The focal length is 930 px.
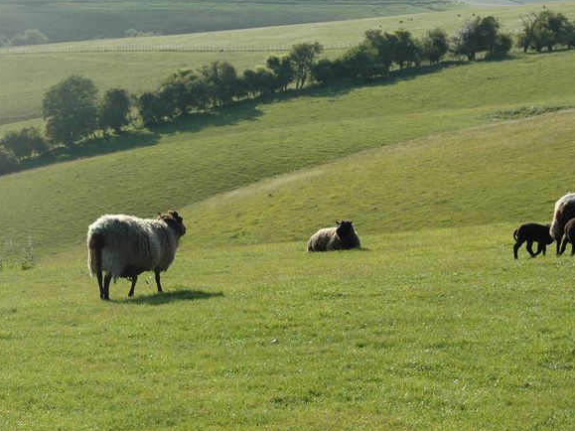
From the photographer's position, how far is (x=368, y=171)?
65.6 m

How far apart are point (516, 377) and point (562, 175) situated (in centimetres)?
4184

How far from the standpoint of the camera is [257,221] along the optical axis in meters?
56.0

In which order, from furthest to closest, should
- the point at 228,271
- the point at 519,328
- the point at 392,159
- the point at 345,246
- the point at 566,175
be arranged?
the point at 392,159, the point at 566,175, the point at 345,246, the point at 228,271, the point at 519,328

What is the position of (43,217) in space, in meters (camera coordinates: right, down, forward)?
(-19.13, 0.20, 71.67)

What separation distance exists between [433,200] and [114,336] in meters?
37.6

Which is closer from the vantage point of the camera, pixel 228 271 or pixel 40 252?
pixel 228 271

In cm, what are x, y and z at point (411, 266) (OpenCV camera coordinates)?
(404, 167, 3084)

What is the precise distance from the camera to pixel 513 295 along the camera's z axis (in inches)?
879

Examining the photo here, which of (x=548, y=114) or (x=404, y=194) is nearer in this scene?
(x=404, y=194)

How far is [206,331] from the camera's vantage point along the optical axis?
19.4 meters

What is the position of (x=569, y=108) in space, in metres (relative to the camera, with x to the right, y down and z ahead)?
(24.00, -9.13, 81.48)

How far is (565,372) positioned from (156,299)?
12.3 meters

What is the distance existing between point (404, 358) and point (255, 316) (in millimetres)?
4620

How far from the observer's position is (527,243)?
32808mm

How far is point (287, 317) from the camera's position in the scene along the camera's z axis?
67.3ft

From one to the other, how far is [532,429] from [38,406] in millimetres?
7439

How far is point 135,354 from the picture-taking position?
17.9 meters

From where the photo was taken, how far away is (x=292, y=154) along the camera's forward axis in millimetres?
79549

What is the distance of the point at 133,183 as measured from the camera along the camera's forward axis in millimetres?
77216

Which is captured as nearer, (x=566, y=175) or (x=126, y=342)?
(x=126, y=342)

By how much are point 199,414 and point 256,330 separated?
18.1ft

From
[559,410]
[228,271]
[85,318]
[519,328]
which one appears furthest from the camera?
[228,271]
